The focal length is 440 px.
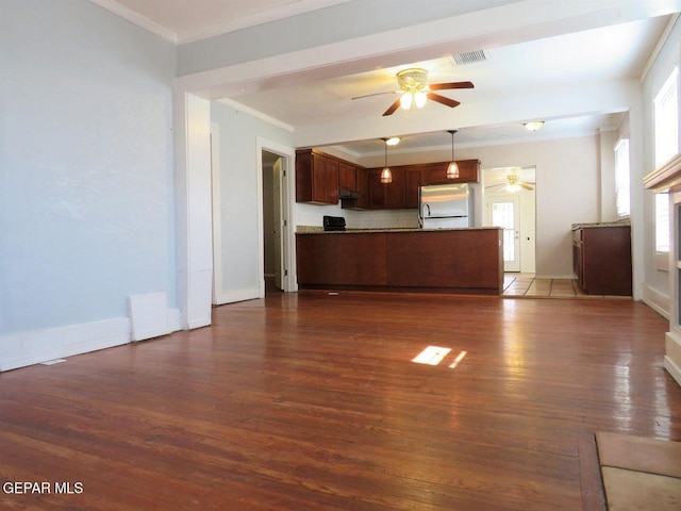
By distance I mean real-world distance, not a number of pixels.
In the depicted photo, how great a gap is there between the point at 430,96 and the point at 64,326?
157 inches

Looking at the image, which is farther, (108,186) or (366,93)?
(366,93)

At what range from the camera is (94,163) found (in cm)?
317

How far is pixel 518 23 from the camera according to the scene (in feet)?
9.05

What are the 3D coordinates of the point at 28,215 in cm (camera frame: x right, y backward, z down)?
(-193, -275, -25)

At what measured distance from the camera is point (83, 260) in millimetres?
3080

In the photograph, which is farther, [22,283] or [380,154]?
[380,154]

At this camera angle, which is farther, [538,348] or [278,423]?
[538,348]

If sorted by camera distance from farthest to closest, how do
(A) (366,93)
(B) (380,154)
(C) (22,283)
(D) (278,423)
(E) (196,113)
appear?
1. (B) (380,154)
2. (A) (366,93)
3. (E) (196,113)
4. (C) (22,283)
5. (D) (278,423)

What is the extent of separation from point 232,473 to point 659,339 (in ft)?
10.2

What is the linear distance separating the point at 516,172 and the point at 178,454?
10.1 m

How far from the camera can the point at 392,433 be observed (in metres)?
1.59

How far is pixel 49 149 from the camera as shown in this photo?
2.88 m

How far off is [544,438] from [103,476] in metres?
1.43

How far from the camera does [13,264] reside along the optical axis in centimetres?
267

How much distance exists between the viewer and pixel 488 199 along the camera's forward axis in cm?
1199

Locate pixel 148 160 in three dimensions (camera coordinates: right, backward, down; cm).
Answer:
(-156, -361, -78)

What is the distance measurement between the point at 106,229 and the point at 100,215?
0.11 metres

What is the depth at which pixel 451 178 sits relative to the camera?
775 cm

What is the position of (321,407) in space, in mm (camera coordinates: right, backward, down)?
(-79, -1873, 640)

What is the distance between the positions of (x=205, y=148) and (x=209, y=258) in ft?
3.28

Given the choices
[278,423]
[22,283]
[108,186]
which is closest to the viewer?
[278,423]

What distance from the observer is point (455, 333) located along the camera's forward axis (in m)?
3.43
